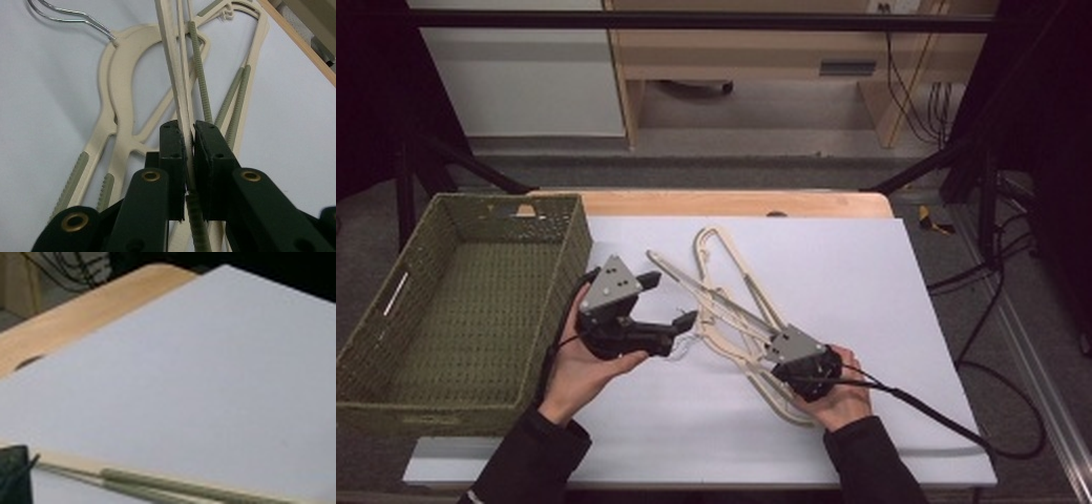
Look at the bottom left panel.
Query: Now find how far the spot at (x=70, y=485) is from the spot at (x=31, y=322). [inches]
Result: ~11 in
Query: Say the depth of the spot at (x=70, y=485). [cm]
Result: ~36 cm
